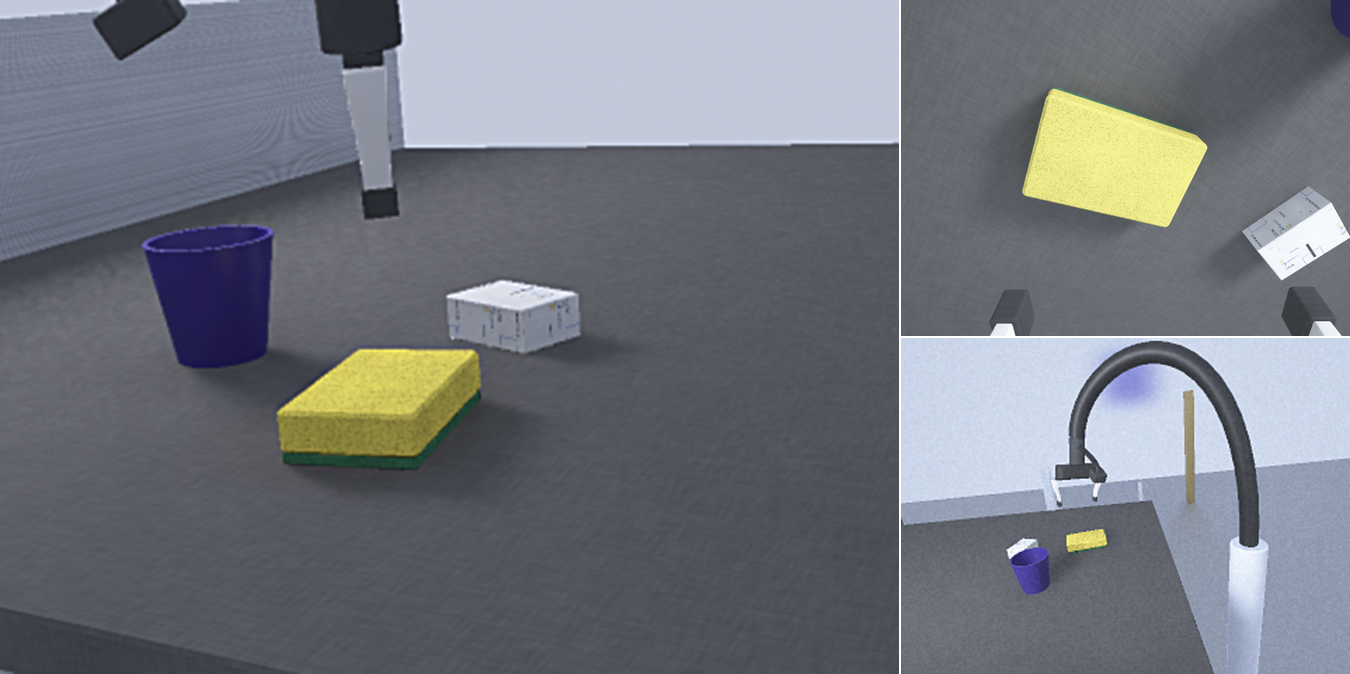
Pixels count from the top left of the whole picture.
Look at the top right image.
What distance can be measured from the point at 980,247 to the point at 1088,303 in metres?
0.122

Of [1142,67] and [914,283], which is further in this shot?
[914,283]

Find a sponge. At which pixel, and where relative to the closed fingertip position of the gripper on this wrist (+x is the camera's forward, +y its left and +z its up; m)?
(1110, 160), offset (0.085, 0.023, 0.059)

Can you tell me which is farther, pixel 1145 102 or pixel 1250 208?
pixel 1250 208

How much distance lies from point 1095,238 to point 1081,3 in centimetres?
18.5

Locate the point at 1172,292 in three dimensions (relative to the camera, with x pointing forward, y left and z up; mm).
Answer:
(311, -50, -130)

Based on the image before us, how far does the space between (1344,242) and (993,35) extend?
374mm

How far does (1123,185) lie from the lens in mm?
213

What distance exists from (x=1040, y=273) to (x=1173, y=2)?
0.248m

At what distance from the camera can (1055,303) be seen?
29.5 centimetres

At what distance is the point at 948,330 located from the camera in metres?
0.292

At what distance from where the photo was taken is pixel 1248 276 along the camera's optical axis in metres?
0.316

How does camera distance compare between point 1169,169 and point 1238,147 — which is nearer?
point 1169,169

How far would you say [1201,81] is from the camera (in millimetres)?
217

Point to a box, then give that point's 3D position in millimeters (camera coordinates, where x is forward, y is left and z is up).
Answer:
[1296,232], at (256, -148, -56)

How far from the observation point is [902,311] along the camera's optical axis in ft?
0.898

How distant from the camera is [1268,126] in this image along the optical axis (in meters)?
0.240

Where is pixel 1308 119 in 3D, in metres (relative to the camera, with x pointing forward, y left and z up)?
(0.243, -0.150, 0.039)

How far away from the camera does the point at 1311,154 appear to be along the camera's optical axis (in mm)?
258
